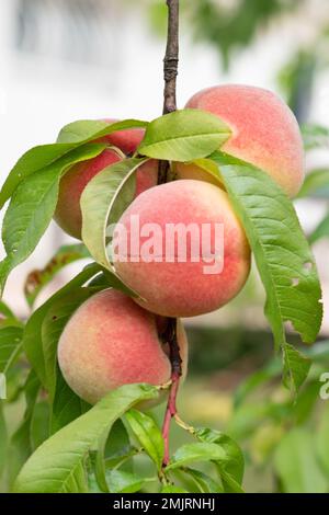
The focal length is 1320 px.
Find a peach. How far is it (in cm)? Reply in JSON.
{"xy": [178, 269], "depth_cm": 68.1}
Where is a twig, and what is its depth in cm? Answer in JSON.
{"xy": [173, 382], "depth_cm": 71.0}
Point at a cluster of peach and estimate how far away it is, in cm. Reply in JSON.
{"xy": [174, 285], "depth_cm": 68.0}
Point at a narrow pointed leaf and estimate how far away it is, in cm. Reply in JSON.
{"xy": [76, 444], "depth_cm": 65.1}
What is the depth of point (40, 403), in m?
0.860
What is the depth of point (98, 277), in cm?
76.5
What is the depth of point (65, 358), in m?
0.727
